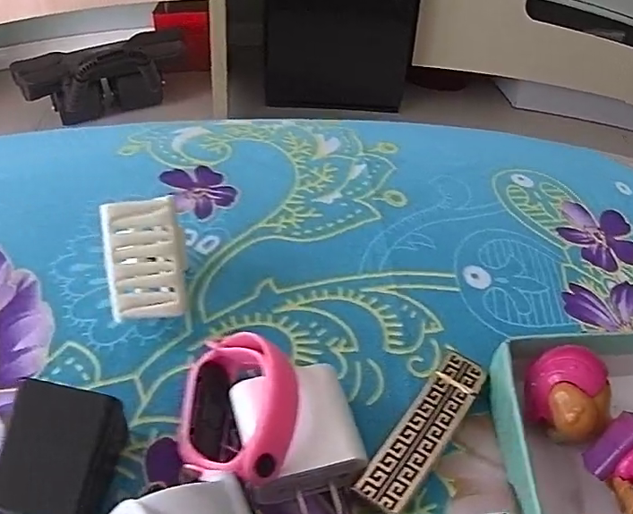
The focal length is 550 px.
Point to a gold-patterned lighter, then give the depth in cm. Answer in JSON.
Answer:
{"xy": [421, 433], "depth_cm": 20.2}

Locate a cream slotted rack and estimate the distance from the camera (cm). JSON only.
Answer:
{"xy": [142, 257], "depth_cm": 21.8}

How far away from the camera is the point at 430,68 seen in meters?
1.33

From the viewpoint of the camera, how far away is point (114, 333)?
233 mm

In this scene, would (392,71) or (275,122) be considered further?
(392,71)

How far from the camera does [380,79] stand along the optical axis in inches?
48.93

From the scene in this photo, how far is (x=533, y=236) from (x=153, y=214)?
215mm

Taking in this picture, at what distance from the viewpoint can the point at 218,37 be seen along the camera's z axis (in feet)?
2.87

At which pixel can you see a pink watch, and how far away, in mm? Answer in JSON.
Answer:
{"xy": [237, 407], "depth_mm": 197}

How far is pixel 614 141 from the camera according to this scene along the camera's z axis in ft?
4.62

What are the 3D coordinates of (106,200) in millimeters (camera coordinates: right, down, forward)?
(-117, -35, 294)

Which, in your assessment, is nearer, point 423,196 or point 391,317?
point 391,317

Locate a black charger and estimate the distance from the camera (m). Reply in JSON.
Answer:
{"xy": [56, 456], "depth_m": 0.163}

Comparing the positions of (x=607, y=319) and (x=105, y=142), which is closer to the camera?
(x=607, y=319)

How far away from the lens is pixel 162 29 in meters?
1.27

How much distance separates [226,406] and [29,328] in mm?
105

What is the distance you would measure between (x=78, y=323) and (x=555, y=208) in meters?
0.29

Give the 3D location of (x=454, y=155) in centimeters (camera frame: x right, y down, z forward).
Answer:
(9.2, -6.9, 35.6)

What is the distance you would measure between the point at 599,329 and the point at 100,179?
0.29 meters

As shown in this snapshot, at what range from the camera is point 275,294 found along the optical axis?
25.9 cm

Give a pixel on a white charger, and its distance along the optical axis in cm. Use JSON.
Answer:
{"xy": [317, 433], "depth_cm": 18.7}

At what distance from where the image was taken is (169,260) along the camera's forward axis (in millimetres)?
221
